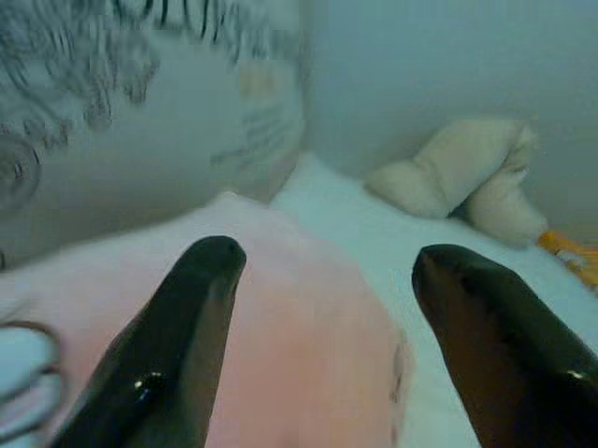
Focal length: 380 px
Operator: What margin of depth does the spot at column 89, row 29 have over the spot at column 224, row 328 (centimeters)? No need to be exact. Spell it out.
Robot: Seventeen centimetres
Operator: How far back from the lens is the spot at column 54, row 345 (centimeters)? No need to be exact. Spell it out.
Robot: Fourteen centimetres
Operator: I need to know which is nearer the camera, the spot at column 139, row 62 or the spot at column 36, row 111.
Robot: The spot at column 36, row 111
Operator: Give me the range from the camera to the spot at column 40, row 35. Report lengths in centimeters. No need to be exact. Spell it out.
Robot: Twenty-three centimetres
